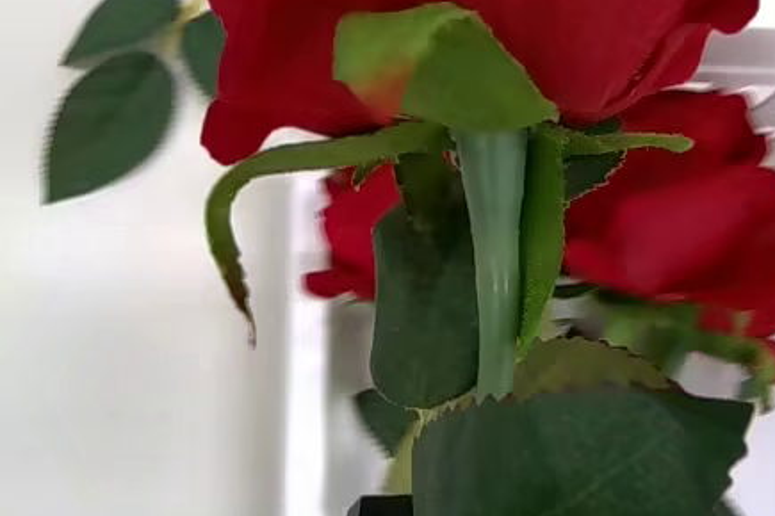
**Question:** To protect a centred gripper from the dark green leaf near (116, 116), on which side should a bumper pad go, right or left?
**Answer:** left

**Question:** Suppose a toy car drives from the dark green leaf straight to the photo's right side. Does it have to cross the middle of the photo?
**Answer:** yes

